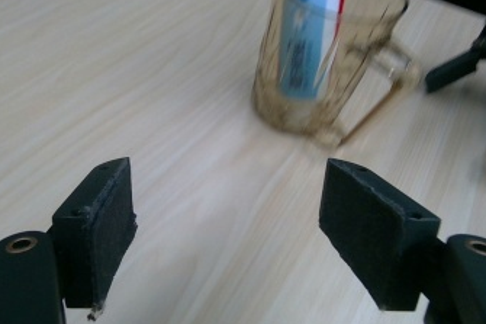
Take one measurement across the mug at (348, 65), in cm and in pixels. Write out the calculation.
Real size ~ 10.2 cm
Endpoints: (257, 65), (417, 65)
Size in pixels = 417 - 257 = 160 px
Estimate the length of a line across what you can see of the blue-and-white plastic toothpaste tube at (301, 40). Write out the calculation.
Real size ~ 3.2 cm
Endpoints: (280, 39), (331, 43)
Size in pixels = sqrt((331 - 280)**2 + (43 - 39)**2) = 51 px
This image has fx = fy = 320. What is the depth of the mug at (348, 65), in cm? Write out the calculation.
Distance from the camera = focal length * real size / size in pixels = 320 * 10.2 / 160 = 20.4 cm
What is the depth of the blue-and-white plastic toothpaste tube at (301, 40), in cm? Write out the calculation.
Distance from the camera = focal length * real size / size in pixels = 320 * 3.2 / 51 = 20.1 cm
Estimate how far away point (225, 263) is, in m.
0.187
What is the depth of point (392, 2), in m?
0.201
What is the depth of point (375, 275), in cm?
7.6
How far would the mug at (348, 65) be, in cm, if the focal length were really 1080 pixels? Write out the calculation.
Distance from the camera = focal length * real size / size in pixels = 1080 * 10.2 / 160 = 68.8 cm
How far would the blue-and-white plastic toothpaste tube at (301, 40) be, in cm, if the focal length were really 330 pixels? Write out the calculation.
Distance from the camera = focal length * real size / size in pixels = 330 * 3.2 / 51 = 20.7 cm
